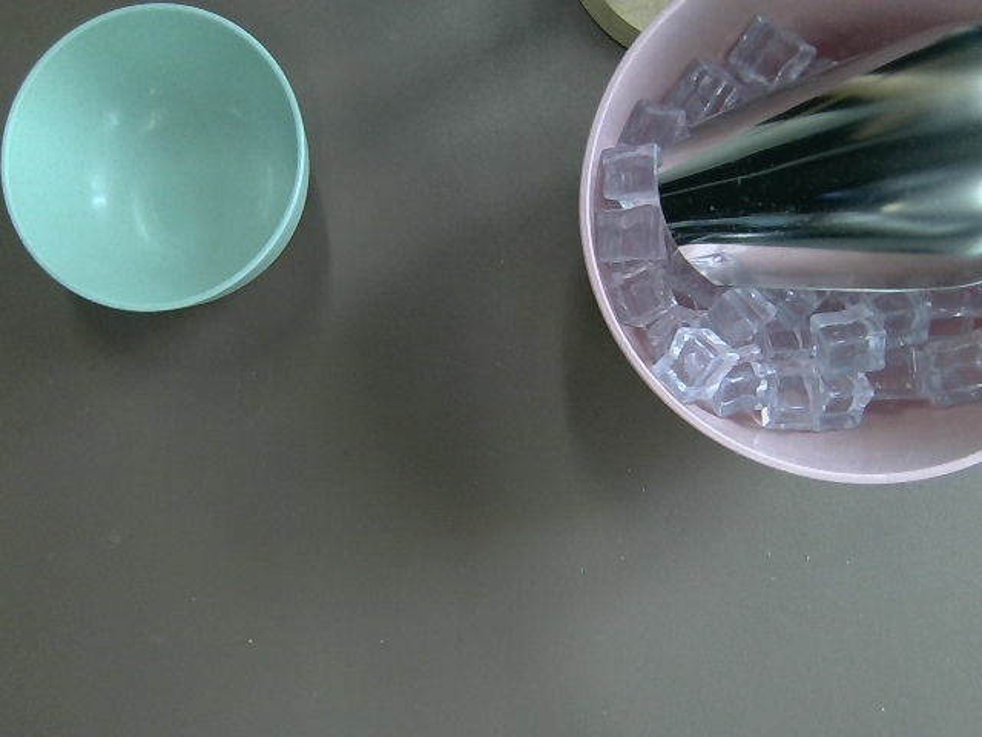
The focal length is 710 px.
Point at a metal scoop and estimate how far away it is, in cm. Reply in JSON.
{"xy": [840, 183], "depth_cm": 25.0}
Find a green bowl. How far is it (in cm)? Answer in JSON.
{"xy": [155, 168], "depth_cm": 35.1}
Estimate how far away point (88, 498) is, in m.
0.36
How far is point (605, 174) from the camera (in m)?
0.28
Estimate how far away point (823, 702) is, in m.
0.34
